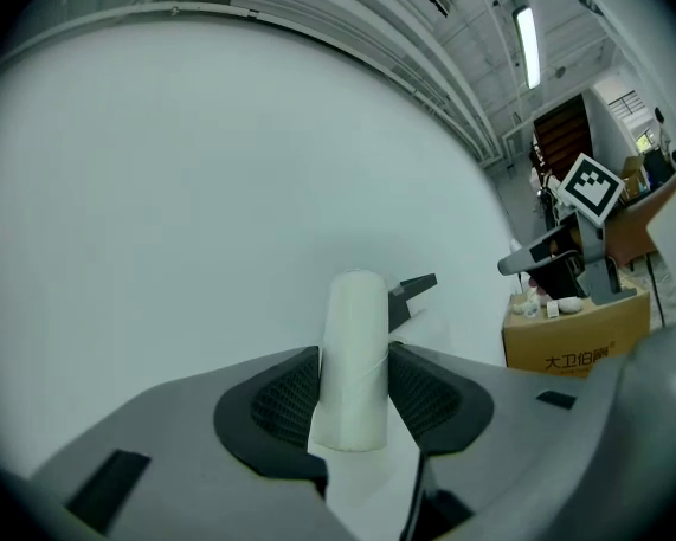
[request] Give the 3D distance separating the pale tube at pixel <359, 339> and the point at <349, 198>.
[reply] 34.3cm
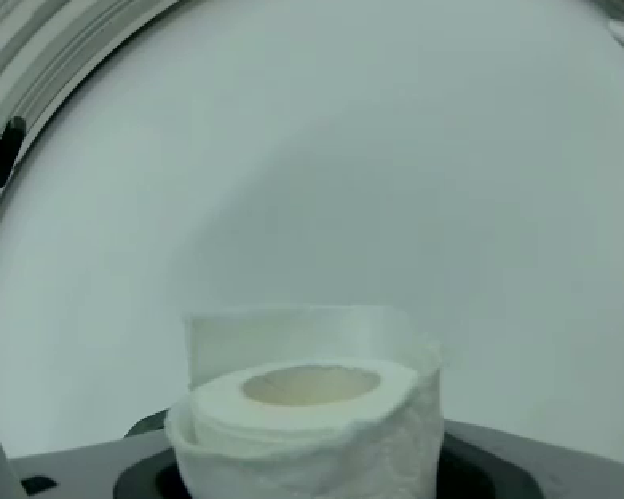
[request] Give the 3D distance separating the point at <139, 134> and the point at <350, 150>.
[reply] 52.1cm
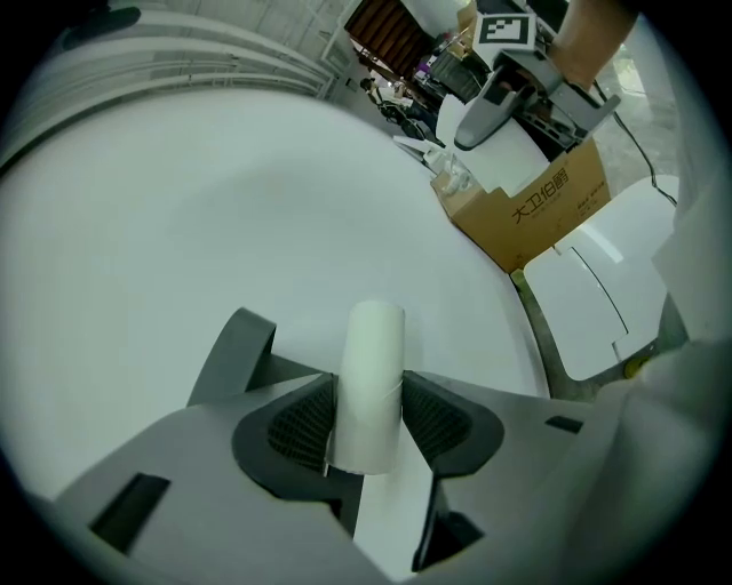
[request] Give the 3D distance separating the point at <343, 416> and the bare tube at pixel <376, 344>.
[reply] 4.7cm
